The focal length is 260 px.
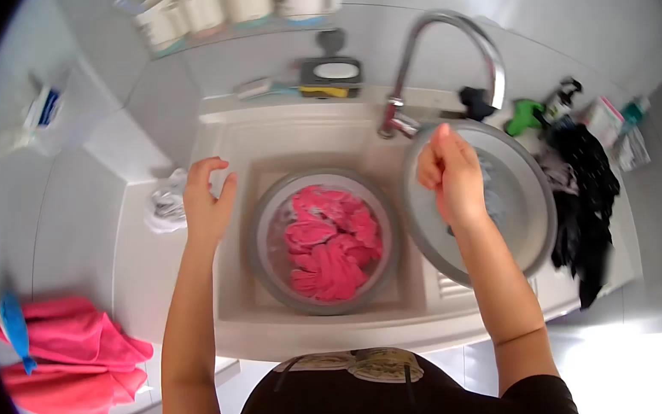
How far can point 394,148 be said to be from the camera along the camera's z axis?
64.1 centimetres

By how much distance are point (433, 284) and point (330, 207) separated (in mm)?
336

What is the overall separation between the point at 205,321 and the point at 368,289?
0.402 m

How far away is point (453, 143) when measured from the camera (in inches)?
9.97

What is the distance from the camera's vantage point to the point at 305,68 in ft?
1.627

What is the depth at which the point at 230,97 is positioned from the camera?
0.592 meters

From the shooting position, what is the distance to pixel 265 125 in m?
0.646

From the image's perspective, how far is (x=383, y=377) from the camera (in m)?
0.227

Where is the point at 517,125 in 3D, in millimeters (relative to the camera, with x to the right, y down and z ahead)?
(553, -251, 616)

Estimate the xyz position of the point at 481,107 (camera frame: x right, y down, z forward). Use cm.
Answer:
(39.9, -27.4, 59.1)

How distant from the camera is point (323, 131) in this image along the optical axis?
657 millimetres

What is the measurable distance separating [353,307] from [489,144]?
0.602 m

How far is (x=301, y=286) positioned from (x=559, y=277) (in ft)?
2.265

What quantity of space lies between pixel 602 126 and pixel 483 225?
87.9cm

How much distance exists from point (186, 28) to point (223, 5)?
7.1 centimetres

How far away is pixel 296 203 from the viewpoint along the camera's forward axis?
715 millimetres

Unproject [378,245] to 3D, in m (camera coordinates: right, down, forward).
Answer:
(0.122, 0.101, 0.673)

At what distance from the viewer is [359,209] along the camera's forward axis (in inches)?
27.39
